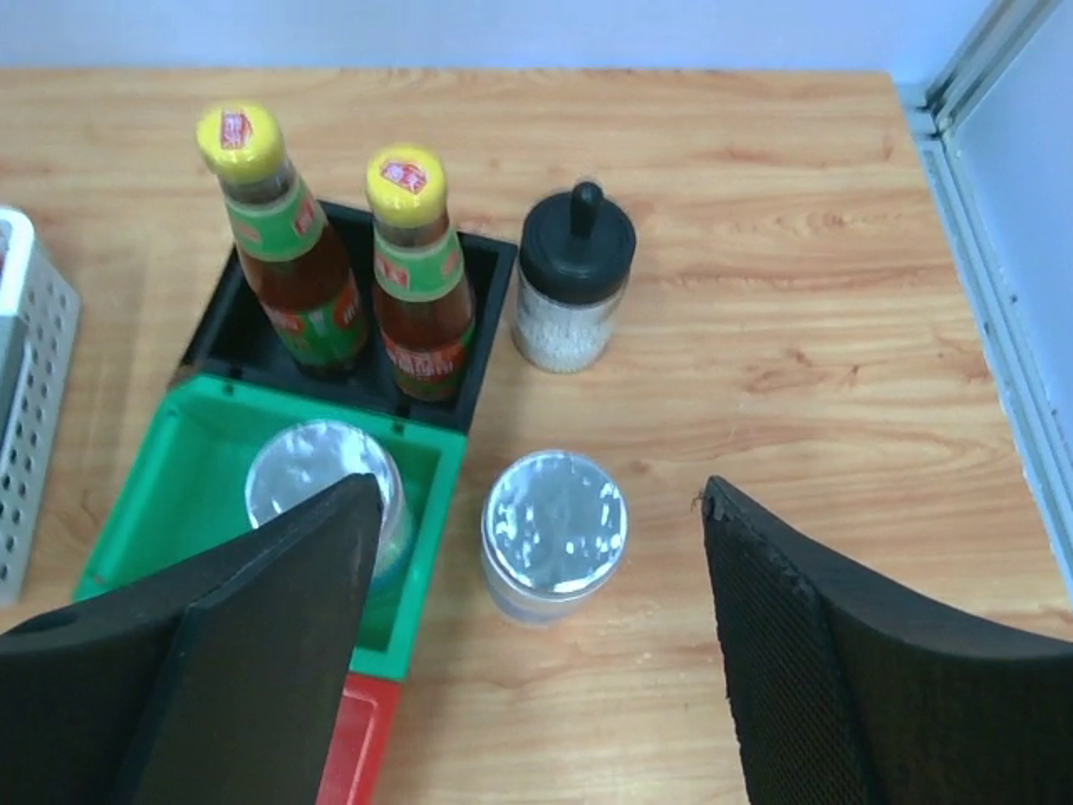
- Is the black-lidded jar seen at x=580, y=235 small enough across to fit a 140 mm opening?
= Yes.
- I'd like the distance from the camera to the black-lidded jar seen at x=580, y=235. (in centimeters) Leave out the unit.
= 37.9
